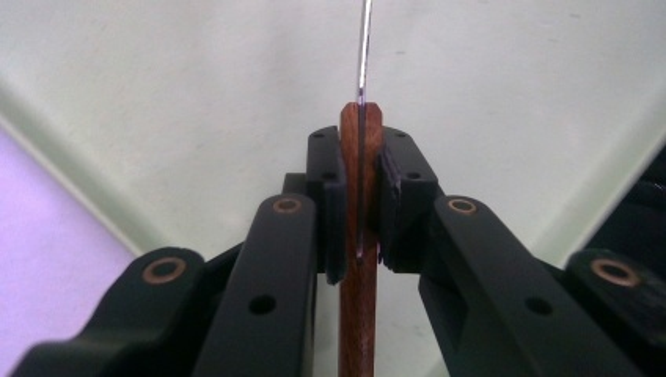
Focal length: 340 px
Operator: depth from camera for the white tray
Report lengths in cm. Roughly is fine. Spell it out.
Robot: thirteen centimetres
